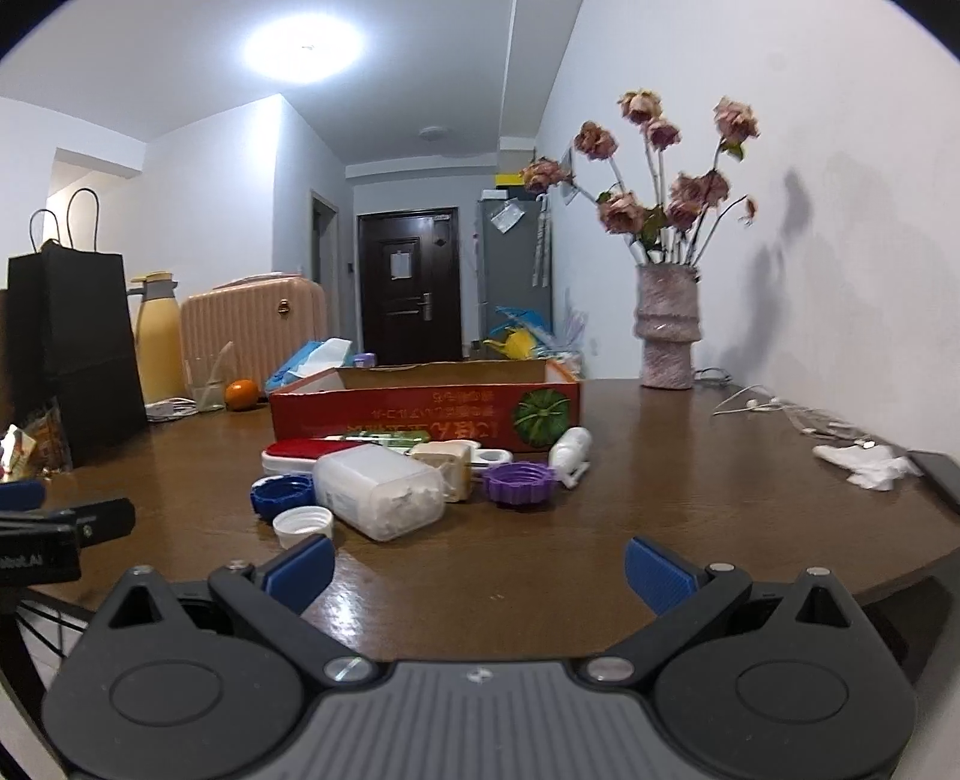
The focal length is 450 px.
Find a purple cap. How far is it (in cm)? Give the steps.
Pixel: (521, 483)
Edge pixels: (484, 483), (555, 483)
Apparent span = 555 - 484 = 71 px
True span ~ 5.2 cm
Depth = focal length * true span / apparent span = 450 * 5.2 / 71 = 33.0 cm
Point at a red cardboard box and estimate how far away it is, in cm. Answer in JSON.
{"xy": [508, 404], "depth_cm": 43.6}
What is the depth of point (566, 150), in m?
2.28
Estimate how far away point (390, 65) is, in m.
2.27
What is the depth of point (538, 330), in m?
2.79
